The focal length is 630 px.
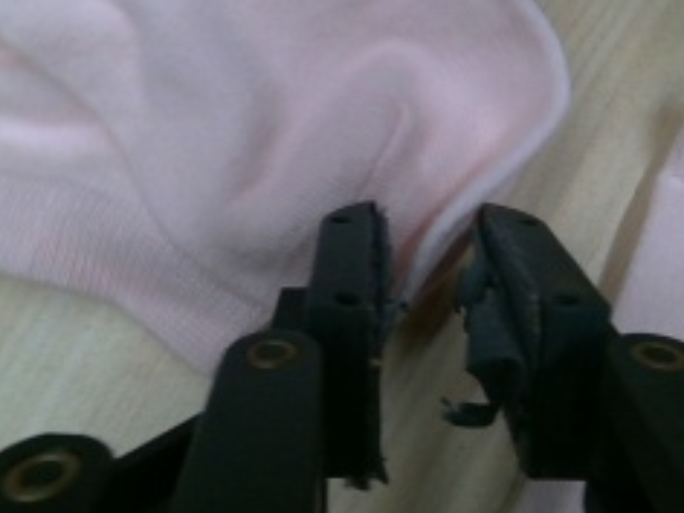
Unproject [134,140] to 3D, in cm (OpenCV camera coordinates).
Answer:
(-3.1, -1.8, 9.6)

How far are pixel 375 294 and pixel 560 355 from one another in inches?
0.93

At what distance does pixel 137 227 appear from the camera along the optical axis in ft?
0.321

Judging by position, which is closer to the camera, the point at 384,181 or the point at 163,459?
the point at 163,459

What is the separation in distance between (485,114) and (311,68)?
1.10 inches

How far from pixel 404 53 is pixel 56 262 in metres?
0.073

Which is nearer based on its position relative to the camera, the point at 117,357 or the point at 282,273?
the point at 282,273

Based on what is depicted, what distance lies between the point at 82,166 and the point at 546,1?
0.091 metres

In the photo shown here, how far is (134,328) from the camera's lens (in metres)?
0.122

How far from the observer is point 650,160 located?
114mm

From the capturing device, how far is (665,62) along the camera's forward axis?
0.379 feet

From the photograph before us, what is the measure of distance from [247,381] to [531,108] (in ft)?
0.197

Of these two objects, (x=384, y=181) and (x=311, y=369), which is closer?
(x=311, y=369)

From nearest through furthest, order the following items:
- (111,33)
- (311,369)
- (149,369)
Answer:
1. (311,369)
2. (111,33)
3. (149,369)

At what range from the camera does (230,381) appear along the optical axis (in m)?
0.065

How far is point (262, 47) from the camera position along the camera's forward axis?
0.095 metres

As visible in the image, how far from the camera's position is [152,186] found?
9.6cm

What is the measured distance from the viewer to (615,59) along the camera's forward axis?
117mm

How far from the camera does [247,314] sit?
0.101 m

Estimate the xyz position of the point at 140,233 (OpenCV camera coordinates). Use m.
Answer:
(-0.031, -0.004, 0.098)

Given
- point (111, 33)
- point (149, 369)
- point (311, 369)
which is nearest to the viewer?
point (311, 369)

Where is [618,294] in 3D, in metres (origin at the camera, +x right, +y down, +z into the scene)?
(0.049, 0.007, 0.108)

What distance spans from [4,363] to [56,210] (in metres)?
0.041
